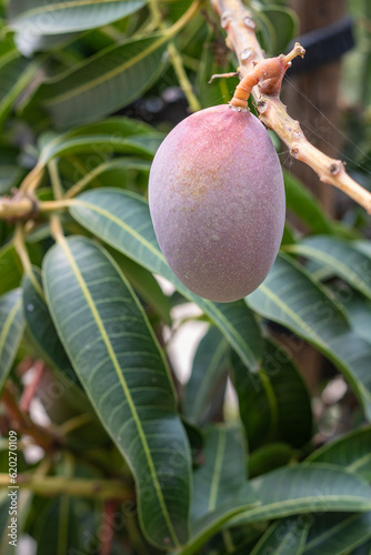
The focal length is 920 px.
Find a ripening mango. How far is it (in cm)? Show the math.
Pixel: (218, 203)
Opposite edges: (213, 108), (222, 301)
Span in the image = sqrt((222 - 213)**2 + (301 - 108)**2) = 193 px
Actual span ~ 10.3 cm
Depth = focal length * actual span / span in the image = 920 * 10.3 / 193 = 49.1 cm
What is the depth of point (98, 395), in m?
0.671
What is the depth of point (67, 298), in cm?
70.6
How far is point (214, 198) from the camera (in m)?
0.480
